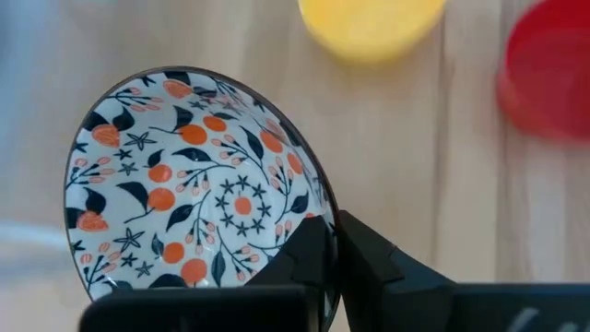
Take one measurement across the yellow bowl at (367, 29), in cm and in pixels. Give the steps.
True size ≈ 9.4 cm
Edge pixels: (310, 31), (428, 31)
Size in the image = 428 − 310 = 118 px
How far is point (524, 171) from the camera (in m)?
0.24
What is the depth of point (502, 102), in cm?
24.4
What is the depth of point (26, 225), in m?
0.33
